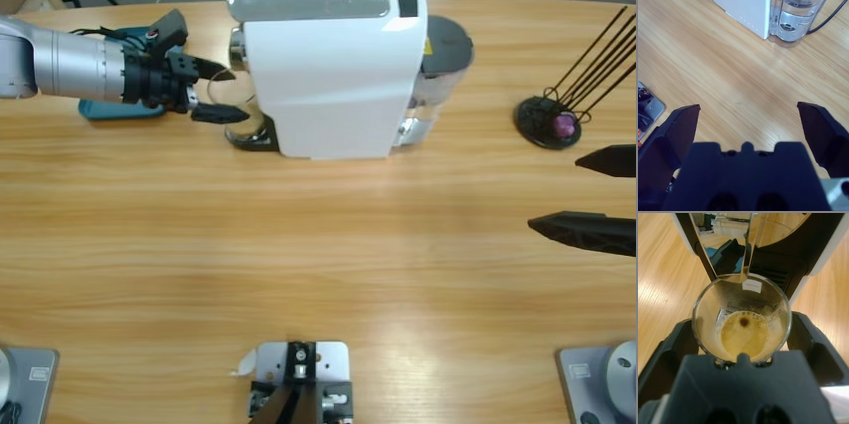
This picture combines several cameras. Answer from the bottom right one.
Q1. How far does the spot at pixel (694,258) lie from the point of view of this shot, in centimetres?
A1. 26.1 centimetres

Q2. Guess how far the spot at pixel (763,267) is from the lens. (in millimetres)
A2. 101 millimetres

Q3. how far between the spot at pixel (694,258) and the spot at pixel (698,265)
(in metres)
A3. 0.021 metres

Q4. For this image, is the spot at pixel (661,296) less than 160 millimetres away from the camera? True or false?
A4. False

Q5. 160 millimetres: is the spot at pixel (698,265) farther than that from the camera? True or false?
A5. True

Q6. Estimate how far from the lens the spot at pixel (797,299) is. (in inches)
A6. 8.6 inches

